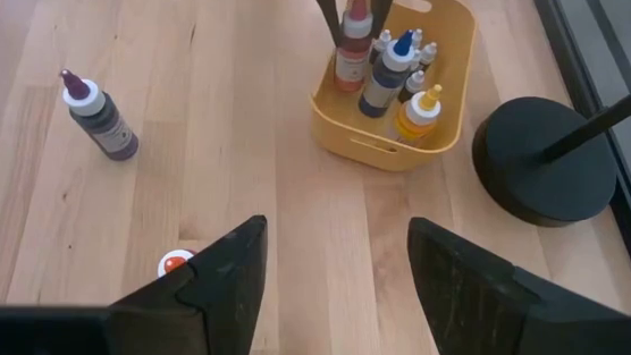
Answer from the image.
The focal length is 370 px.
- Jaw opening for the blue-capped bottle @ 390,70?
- about 3.4 cm
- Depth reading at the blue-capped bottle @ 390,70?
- about 35.2 cm
